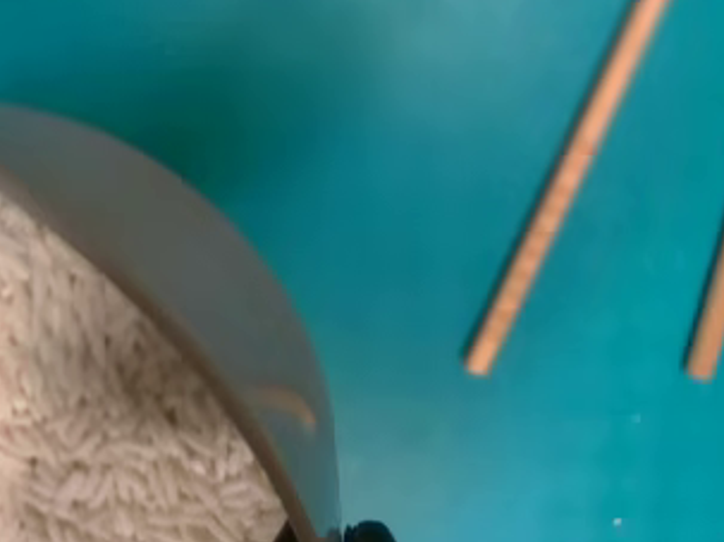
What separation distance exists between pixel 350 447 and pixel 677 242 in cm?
11.3

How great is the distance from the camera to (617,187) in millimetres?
220

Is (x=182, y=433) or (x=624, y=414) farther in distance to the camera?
(x=624, y=414)

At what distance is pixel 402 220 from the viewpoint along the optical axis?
0.722ft

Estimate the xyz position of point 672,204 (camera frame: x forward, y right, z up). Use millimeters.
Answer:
(222, 87, 19)

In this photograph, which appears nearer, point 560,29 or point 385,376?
point 560,29

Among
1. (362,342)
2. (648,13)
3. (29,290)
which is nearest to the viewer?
(29,290)

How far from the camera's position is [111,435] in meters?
0.123

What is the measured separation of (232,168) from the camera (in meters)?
0.215

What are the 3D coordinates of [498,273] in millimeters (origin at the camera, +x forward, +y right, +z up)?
(224, 39, -1)

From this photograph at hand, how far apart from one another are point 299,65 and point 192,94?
0.030m

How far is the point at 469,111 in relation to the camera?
0.214m

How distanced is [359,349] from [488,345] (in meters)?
0.037

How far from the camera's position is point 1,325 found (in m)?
0.119

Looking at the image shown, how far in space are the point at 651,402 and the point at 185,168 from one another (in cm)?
15.4

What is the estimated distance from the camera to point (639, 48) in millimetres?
207

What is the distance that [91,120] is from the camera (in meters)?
0.211

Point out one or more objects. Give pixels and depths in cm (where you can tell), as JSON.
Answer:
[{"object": "teal tray", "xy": [287, 89], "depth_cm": 21.1}, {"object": "grey-white bowl", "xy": [132, 244]}]
